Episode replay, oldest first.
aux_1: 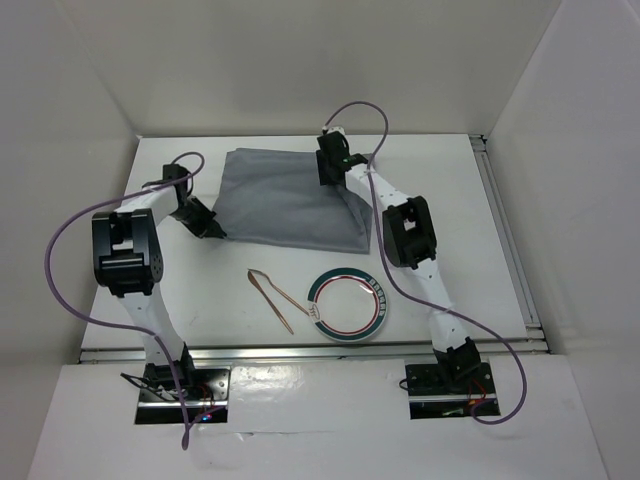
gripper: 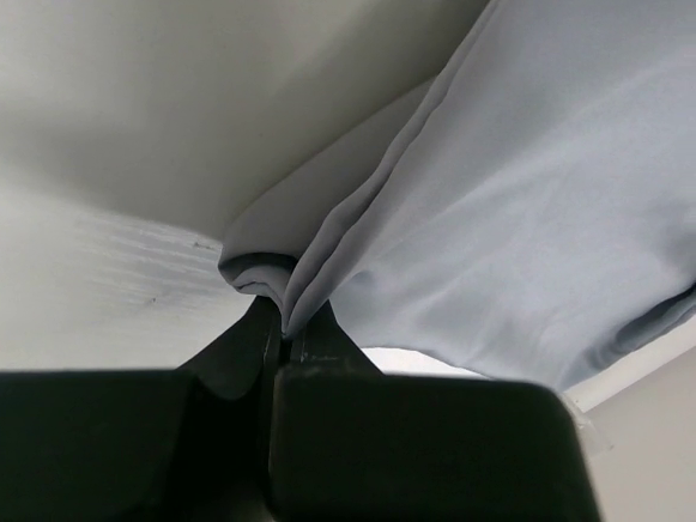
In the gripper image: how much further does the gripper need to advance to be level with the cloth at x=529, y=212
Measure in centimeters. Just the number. 4.9
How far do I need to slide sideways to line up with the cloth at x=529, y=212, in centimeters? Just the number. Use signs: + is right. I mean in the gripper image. 9.4
